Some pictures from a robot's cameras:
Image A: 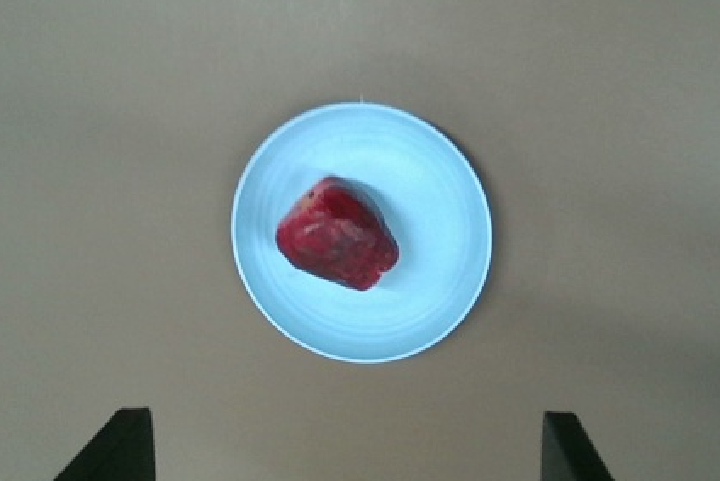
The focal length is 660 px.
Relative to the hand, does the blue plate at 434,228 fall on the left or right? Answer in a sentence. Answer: For alignment with the blue plate at 434,228, the direction of travel is right.
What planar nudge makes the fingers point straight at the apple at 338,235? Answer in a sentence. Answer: To line the gripper up with the apple at 338,235, it should move 0.024 m left and 0.014 m up.
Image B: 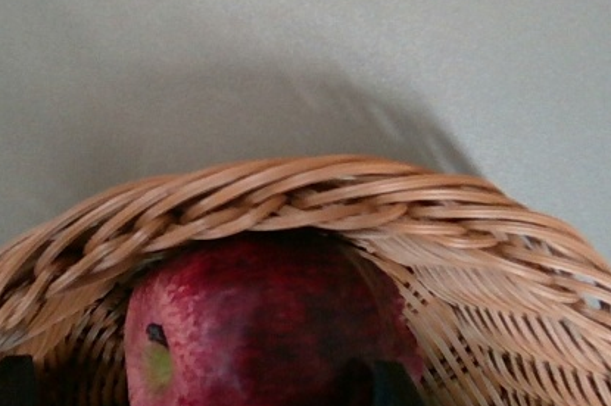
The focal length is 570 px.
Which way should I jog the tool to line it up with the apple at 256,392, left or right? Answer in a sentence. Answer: With respect to the fingers, the apple at 256,392 is located on the right.
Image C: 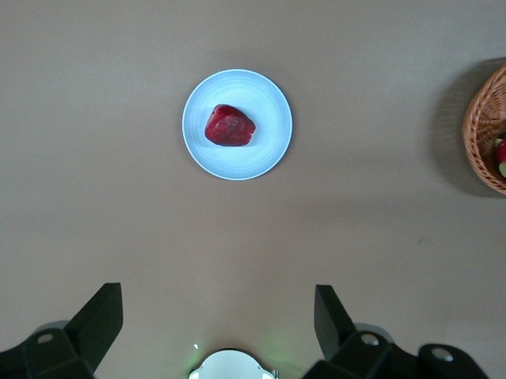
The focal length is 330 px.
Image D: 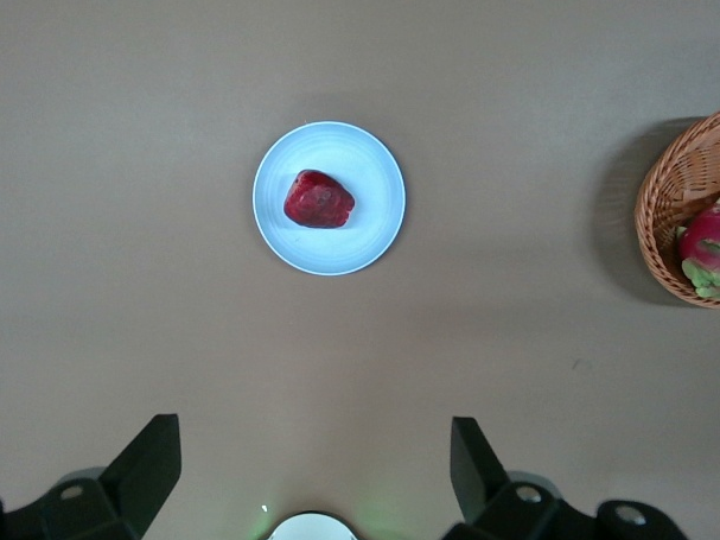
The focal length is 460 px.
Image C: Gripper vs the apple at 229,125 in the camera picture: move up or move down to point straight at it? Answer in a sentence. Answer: Judging by the wrist camera, the tool tip reaches alignment with the apple at 229,125 by moving up.
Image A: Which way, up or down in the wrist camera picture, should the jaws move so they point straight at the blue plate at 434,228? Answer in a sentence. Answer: For pointing at the blue plate at 434,228, the required shift in the wrist image is up.
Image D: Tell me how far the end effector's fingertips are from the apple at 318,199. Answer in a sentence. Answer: From the end effector fingertips to the apple at 318,199 it is 0.419 m.
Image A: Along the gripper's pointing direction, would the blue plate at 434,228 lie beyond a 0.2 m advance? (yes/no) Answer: yes
